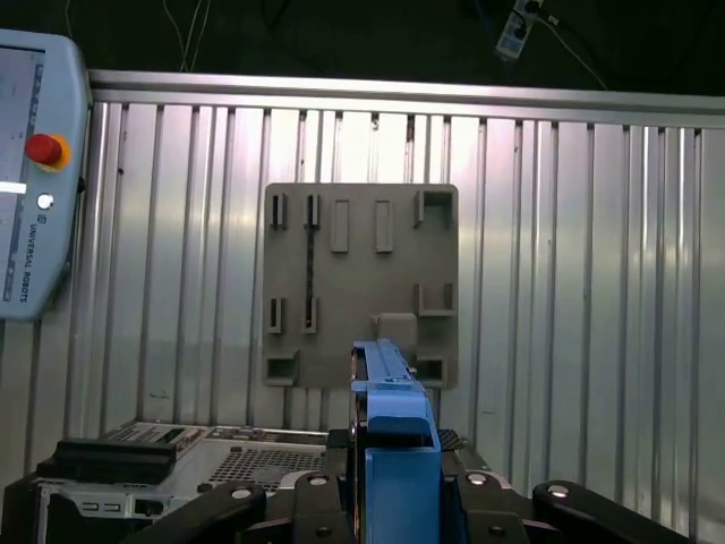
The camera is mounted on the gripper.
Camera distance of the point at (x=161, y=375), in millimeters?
484 millimeters

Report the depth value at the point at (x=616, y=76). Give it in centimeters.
134.6 centimeters

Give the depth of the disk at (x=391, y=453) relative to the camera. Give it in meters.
0.125 meters

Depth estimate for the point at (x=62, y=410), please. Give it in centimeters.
48.3 centimeters

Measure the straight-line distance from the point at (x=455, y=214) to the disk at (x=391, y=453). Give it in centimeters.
38.7 centimeters

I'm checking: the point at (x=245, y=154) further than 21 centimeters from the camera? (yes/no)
yes

